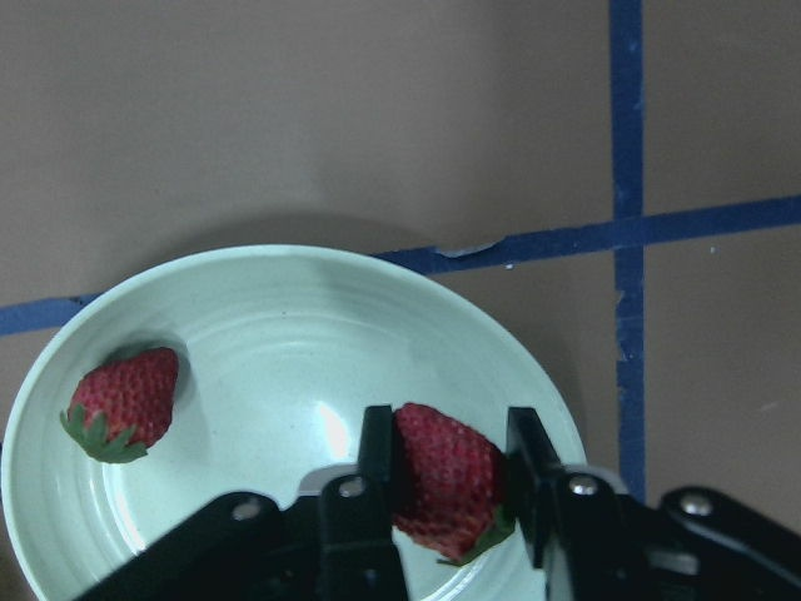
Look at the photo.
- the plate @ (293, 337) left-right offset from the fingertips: Left by 5 cm.
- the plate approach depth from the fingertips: 4 cm.
